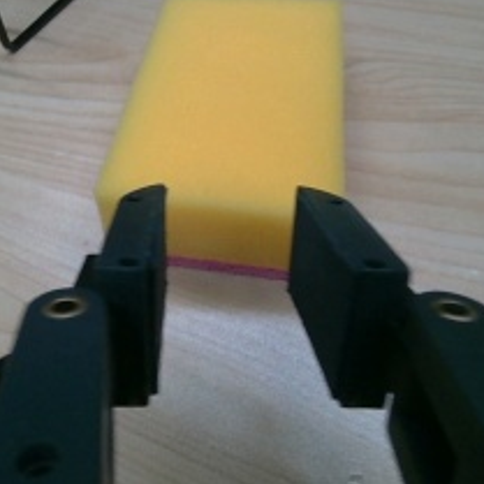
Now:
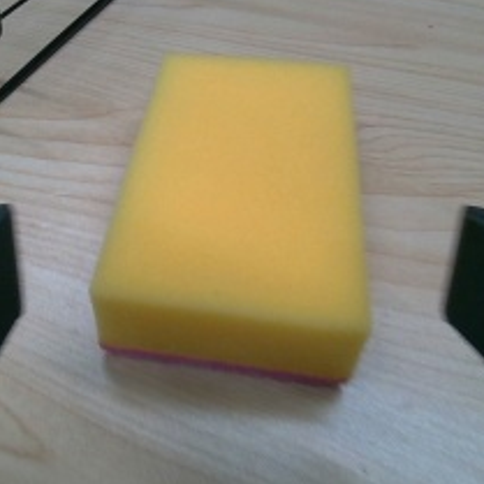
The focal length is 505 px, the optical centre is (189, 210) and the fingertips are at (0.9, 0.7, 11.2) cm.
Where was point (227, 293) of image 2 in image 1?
[214, 191]
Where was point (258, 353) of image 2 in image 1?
[246, 249]
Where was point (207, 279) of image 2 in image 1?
[196, 180]
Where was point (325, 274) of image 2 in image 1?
[305, 175]
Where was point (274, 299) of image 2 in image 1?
[257, 195]
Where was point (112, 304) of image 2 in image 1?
[111, 204]
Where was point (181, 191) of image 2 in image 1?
[177, 109]
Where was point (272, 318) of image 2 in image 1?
[254, 211]
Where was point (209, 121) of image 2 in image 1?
[205, 50]
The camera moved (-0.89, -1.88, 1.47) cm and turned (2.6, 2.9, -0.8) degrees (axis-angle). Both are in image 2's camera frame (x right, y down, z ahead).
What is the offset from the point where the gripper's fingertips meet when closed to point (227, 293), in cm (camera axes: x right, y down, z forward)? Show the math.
Same point in image 1: (214, 191)
Lens distortion: small
Corrected for the turn = (214, 191) rotated by (-2.6, -2.9, 0.8) degrees = (189, 214)
Disparity in y = 214 - 293 = -79 px
Pixels from centre = 214 - 210 = 4 px
Depth = (focal length · move down - pixels from centre · move ahead) / disparity = (505 · (-1.88) - 4 · 1.47) / (-79) = (-949.4 - 5.88) / (-79) = -955.28 / (-79) = 12.1 cm
Right of the camera = (x - centre x) · depth / focal length = (227 - 189) · 12.1 / 505 = 0.9 cm
Down from the camera = (y - centre y) · depth / focal length = (293 - 210) · 12.1 / 505 = 2.0 cm
Offset = (right, down, depth) - fingertips = (0.9, 2.0, 12.1) - (0.9, 0.7, 11.2) = (0.0, 1.3, 0.9) cm
Would closing now pinch that exact spot? maybe
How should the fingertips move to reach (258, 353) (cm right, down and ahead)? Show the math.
Same point in image 1: (246, 249)
Lens distortion: small
Corrected for the turn = (246, 249) rotated by (-2.6, -2.9, 0.8) degrees = (220, 273)
Disparity in y = 273 - 353 = -80 px
Pixels from centre = 273 - 210 = 63 px
Depth = (focal length · move down - pixels from centre · move ahead) / disparity = (505 · (-1.88) - 63 · 1.47) / (-80) = (-949.4 - 92.61) / (-80) = -1042.01 / (-80) = 13.0 cm
Right of the camera = (x - centre x) · depth / focal length = (258 - 189) · 13.0 / 505 = 1.8 cm
Down from the camera = (y - centre y) · depth / focal length = (353 - 210) · 13.0 / 505 = 3.7 cm
Offset = (right, down, depth) - fingertips = (1.8, 3.7, 13.0) - (0.9, 0.7, 11.2) = (0.9, 3.0, 1.8) cm
Would closing now pinch that exact spot? no
